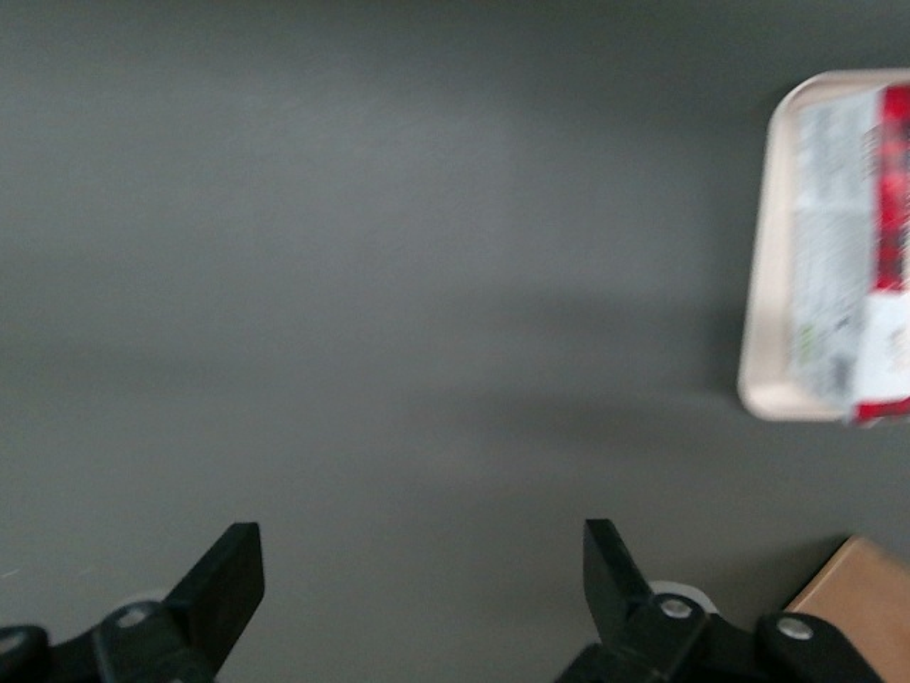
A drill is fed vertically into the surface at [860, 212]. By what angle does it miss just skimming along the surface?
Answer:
Roughly 5 deg
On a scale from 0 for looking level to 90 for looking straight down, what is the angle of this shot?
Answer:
Roughly 75 deg
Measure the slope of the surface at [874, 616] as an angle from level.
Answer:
Roughly 55 deg
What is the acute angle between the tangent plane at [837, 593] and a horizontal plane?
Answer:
Roughly 89 deg
